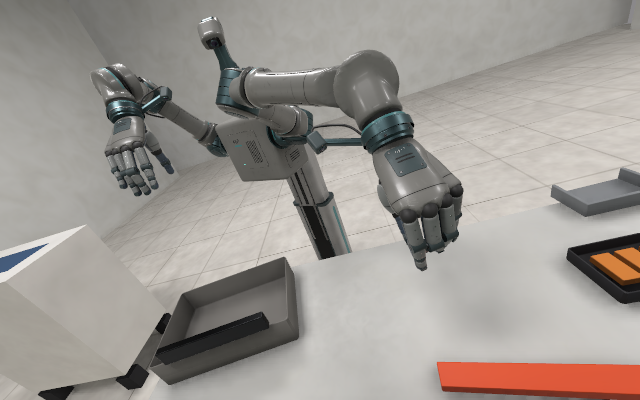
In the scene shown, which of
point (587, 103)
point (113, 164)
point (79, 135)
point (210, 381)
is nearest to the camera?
point (113, 164)

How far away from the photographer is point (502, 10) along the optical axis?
5.258 meters

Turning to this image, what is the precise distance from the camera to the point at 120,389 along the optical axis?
157.7 centimetres

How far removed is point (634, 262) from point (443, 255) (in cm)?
29.8

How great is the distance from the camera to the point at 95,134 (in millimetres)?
4512

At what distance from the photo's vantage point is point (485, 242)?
59.4 centimetres

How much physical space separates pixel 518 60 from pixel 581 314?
721.9cm

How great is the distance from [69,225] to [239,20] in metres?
4.946

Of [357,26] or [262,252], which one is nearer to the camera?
[262,252]

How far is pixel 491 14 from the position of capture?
529.2 cm

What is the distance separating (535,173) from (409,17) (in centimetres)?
487.8

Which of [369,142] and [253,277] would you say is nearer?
[369,142]

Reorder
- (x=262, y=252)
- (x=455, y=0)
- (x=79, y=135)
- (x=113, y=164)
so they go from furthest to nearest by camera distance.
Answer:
(x=455, y=0), (x=79, y=135), (x=262, y=252), (x=113, y=164)

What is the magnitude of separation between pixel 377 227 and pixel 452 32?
5.616 m

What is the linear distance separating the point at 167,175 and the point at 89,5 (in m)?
3.767

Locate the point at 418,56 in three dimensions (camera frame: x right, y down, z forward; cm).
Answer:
(222.0, -323.5, 567.5)

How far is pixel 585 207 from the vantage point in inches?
21.94

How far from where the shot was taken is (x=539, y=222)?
1.947 ft

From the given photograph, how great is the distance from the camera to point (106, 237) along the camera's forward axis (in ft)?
13.572

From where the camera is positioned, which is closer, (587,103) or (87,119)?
(587,103)

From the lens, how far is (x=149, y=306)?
1732 mm

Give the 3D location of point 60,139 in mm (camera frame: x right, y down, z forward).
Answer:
(-4055, -945, 3934)

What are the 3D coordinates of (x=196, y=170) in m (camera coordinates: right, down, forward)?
(-3.110, -0.743, 6.339)
